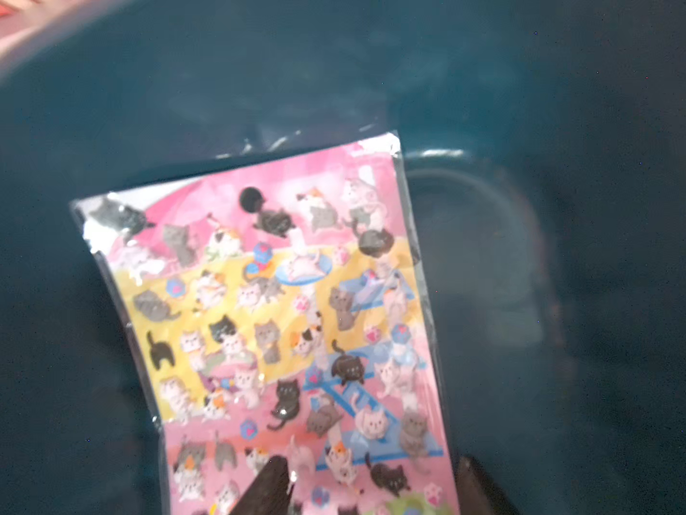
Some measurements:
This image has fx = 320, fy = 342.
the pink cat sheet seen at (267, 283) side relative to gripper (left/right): left
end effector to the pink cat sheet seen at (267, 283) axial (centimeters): 3.9
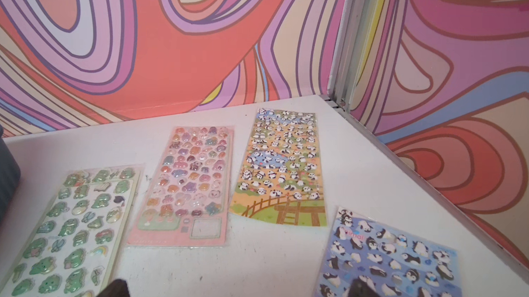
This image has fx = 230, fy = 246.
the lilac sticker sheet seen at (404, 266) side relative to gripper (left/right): right
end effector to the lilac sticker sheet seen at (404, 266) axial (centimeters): 7.5
